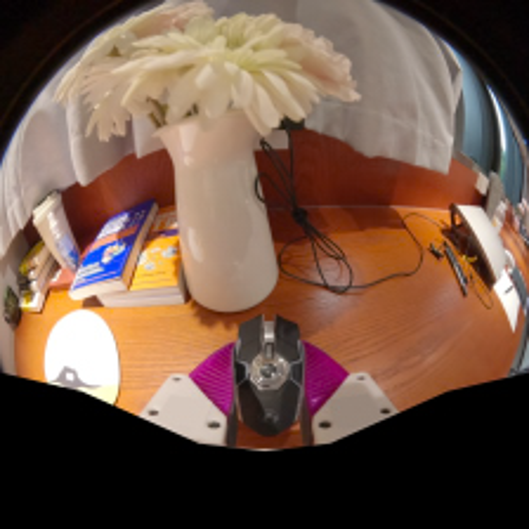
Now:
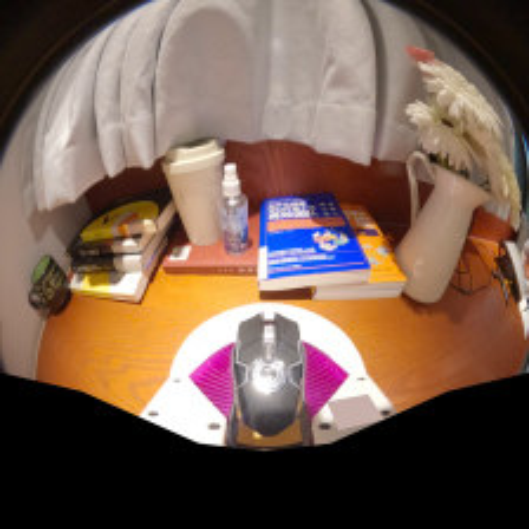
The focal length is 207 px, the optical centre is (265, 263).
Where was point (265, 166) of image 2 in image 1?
[99, 193]
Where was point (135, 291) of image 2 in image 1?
[37, 305]
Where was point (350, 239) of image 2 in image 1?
[126, 248]
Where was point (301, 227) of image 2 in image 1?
[105, 243]
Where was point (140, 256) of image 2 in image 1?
[36, 281]
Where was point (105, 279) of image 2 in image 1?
[30, 298]
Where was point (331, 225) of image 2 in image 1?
[124, 236]
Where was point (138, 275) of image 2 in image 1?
[38, 294]
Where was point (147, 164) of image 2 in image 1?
[22, 226]
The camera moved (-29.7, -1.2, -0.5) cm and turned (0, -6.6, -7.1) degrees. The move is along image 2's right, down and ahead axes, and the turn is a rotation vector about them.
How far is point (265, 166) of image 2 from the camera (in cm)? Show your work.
In image 1: (99, 193)
Lens distortion: too large to triangulate
Estimated depth: about 35.5 cm
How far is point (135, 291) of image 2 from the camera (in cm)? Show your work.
In image 1: (37, 305)
Lens distortion: too large to triangulate
Estimated depth: about 26.7 cm
